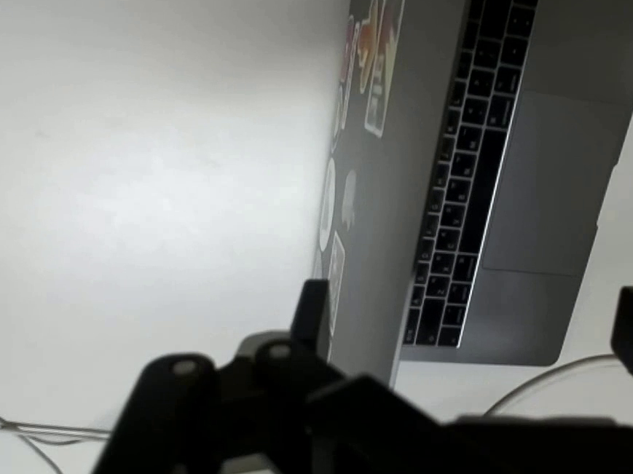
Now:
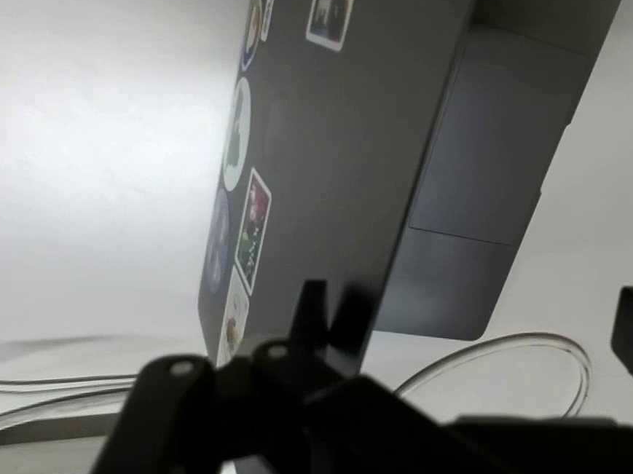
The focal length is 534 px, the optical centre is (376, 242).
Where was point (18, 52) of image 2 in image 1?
[160, 158]
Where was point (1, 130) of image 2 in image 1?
[146, 221]
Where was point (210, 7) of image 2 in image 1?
[306, 105]
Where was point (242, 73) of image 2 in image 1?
[330, 155]
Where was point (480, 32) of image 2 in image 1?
[529, 96]
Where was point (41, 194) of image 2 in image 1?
[176, 269]
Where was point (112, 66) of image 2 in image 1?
[231, 160]
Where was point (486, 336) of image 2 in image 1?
[560, 361]
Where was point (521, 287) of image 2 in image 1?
[588, 313]
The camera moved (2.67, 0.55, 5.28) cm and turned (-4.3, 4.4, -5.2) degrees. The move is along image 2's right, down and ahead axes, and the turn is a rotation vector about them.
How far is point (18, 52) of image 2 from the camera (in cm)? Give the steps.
Same point in image 1: (160, 158)
Lens distortion: small
Corrected for the turn = (160, 158) rotated by (4.3, -4.4, 5.2) degrees = (118, 90)
Parallax in x = 118 - 18 = 100 px
Pixels from centre = 118 - 376 = -258 px
Depth = (focal length × move right - pixels from centre × move ahead) / parallax = (534 × 2.67 - (-258) × 5.28) / 100 = (1425.78 - (-1362.24)) / 100 = 2788.02 / 100 = 27.9 cm
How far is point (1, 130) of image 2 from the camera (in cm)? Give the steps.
Same point in image 1: (146, 221)
Lens distortion: small
Corrected for the turn = (146, 221) rotated by (4.3, -4.4, 5.2) degrees = (99, 155)
Parallax in x = 99 - 1 = 98 px
Pixels from centre = 99 - 376 = -277 px
Depth = (focal length × move right - pixels from centre × move ahead) / parallax = (534 × 2.67 - (-277) × 5.28) / 98 = (1425.78 - (-1462.56)) / 98 = 2888.34 / 98 = 29.5 cm
